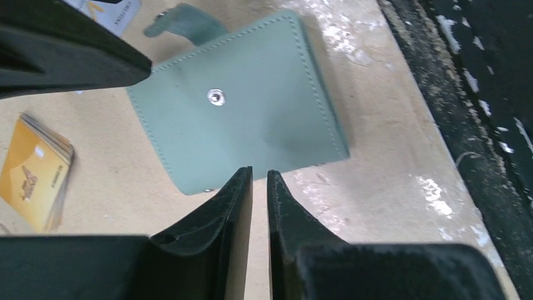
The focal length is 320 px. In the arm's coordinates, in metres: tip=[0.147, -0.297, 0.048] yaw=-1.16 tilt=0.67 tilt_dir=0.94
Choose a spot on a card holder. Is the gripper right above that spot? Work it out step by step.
Card holder: pixel (246, 102)
Where the gripper would land: (280, 156)
Error right in the picture ≈ -0.017 m
Error up in the picture ≈ 0.029 m
Picture right, in the arm's axes = (cos(yaw), sin(yaw)) = (cos(-1.16), sin(-1.16)) = (0.399, -0.917)
Picture up, in the arm's axes = (-sin(yaw), cos(yaw)) = (0.917, 0.399)
Move = error right · picture right + error up · picture up = -0.017 · (0.399, -0.917) + 0.029 · (0.917, 0.399) = (0.020, 0.027) m
New position = tip + move = (0.147, -0.297) + (0.020, 0.027) = (0.167, -0.270) m
Length of the move = √(0.020² + 0.027²) = 0.034 m
Lined up (within 0.02 m)? 0.034 ≥ 0.02, so no
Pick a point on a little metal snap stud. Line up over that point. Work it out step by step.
Little metal snap stud: pixel (215, 96)
Where the gripper would land: (280, 156)
Error right in the picture ≈ -0.033 m
Error up in the picture ≈ 0.032 m
Picture right, in the arm's axes = (cos(yaw), sin(yaw)) = (cos(-1.16), sin(-1.16)) = (0.399, -0.917)
Picture up, in the arm's axes = (-sin(yaw), cos(yaw)) = (0.917, 0.399)
Move = error right · picture right + error up · picture up = -0.033 · (0.399, -0.917) + 0.032 · (0.917, 0.399) = (0.016, 0.043) m
New position = tip + move = (0.147, -0.297) + (0.016, 0.043) = (0.163, -0.254) m
Length of the move = √(0.016² + 0.043²) = 0.046 m
Lined up before moving (within 0.02 m)? 0.046 ≥ 0.02, so no
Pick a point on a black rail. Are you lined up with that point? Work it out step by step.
Black rail: pixel (494, 53)
Where the gripper would land: (280, 156)
Error right in the picture ≈ 0.092 m
Error up in the picture ≈ 0.057 m
Picture right, in the arm's axes = (cos(yaw), sin(yaw)) = (cos(-1.16), sin(-1.16)) = (0.399, -0.917)
Picture up, in the arm's axes = (-sin(yaw), cos(yaw)) = (0.917, 0.399)
Move = error right · picture right + error up · picture up = 0.092 · (0.399, -0.917) + 0.057 · (0.917, 0.399) = (0.089, -0.062) m
New position = tip + move = (0.147, -0.297) + (0.089, -0.062) = (0.236, -0.359) m
Length of the move = √(0.089² + (-0.062)²) = 0.108 m
Lined up (within 0.02 m)? 0.108 ≥ 0.02, so no
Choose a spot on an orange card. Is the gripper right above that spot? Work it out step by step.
Orange card: pixel (34, 169)
Where the gripper would land: (280, 156)
Error right in the picture ≈ -0.199 m
Error up in the picture ≈ -0.040 m
Picture right, in the arm's axes = (cos(yaw), sin(yaw)) = (cos(-1.16), sin(-1.16)) = (0.399, -0.917)
Picture up, in the arm's axes = (-sin(yaw), cos(yaw)) = (0.917, 0.399)
Move = error right · picture right + error up · picture up = -0.199 · (0.399, -0.917) + (-0.040) · (0.917, 0.399) = (-0.116, 0.167) m
New position = tip + move = (0.147, -0.297) + (-0.116, 0.167) = (0.031, -0.130) m
Length of the move = √((-0.116)² + 0.167²) = 0.203 m
Lined up (within 0.02 m)? 0.203 ≥ 0.02, so no
